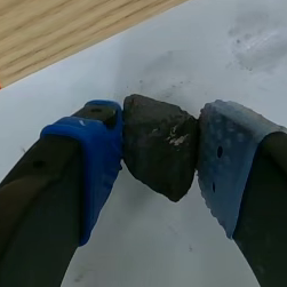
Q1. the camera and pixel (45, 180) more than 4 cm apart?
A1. yes

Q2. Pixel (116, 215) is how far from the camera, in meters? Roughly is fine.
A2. 0.13 m

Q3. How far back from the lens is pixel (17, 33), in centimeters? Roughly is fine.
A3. 12 cm

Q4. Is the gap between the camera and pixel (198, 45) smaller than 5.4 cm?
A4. no

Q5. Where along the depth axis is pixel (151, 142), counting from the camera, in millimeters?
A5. 127 mm

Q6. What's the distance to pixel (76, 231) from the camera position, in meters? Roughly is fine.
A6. 0.12 m

